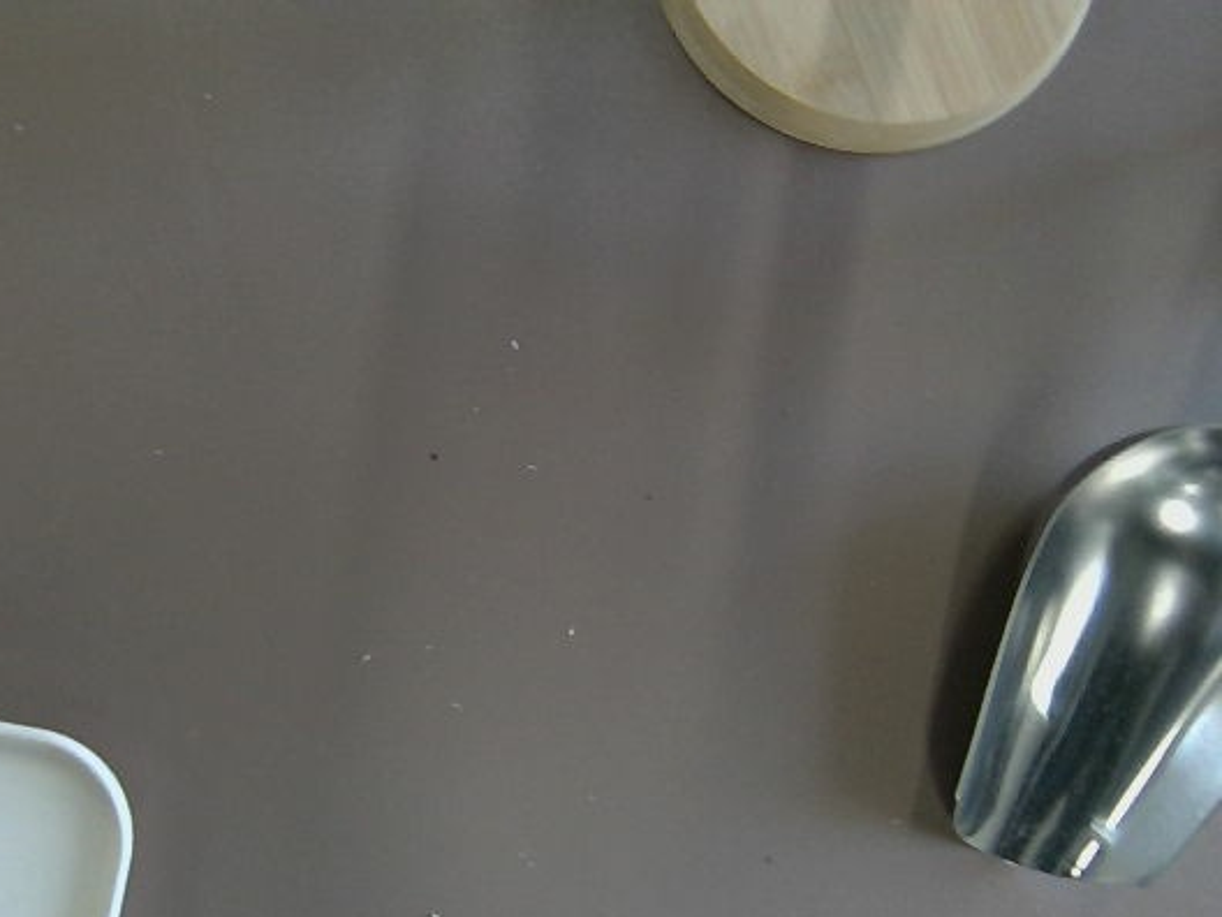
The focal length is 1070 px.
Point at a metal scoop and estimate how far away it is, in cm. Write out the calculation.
Position in the image: (1091, 776)
Opposite edges: (1088, 473), (1088, 878)
Size in pixels = 878 - 473 = 405 px
True size ≈ 12.4 cm
Depth = focal length · true size / size in pixels = 1070 · 12.4 / 405 = 32.8 cm
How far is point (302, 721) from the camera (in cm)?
33.5
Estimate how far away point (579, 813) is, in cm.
33.8
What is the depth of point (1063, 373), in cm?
34.8
